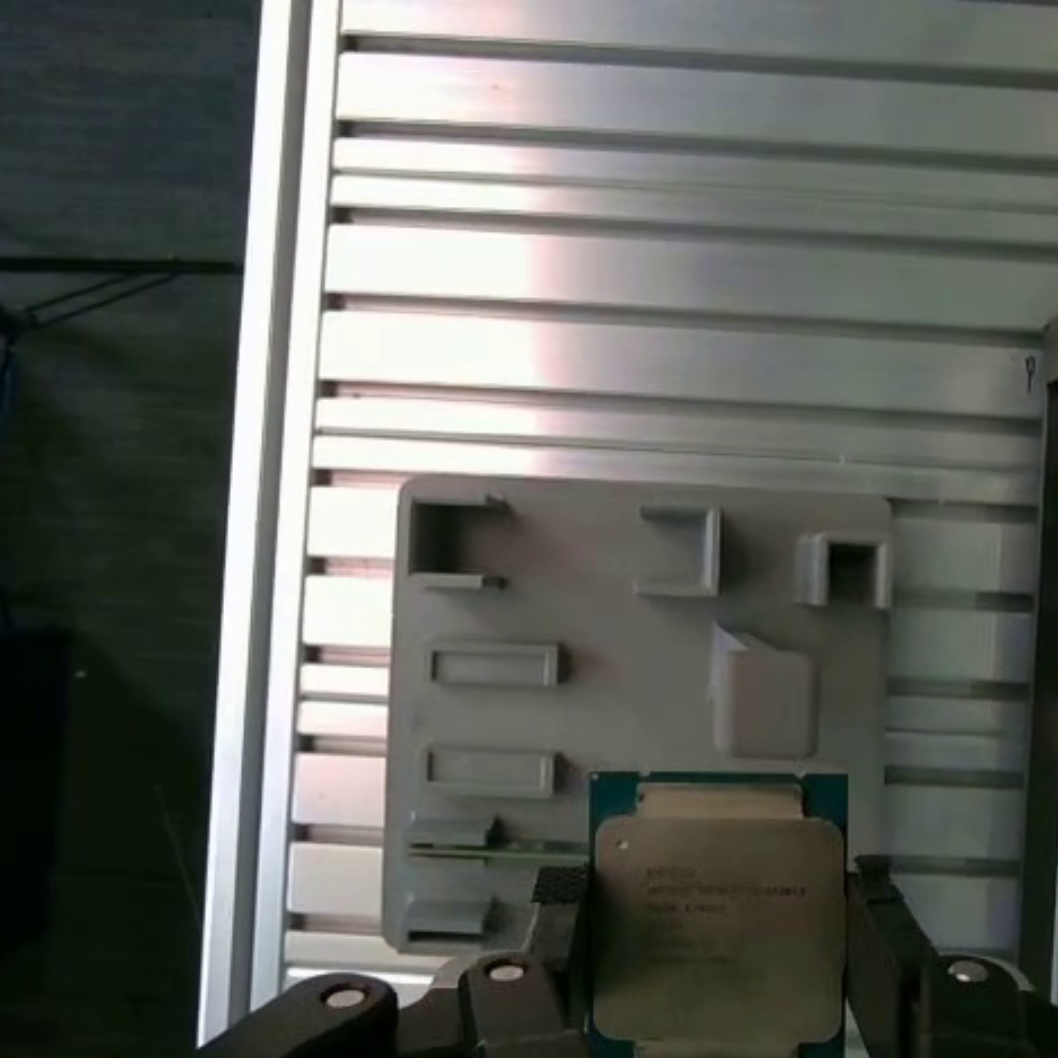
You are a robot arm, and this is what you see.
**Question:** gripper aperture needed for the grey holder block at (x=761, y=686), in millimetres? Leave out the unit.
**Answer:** 31

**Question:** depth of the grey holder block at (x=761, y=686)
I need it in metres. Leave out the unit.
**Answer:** 0.254

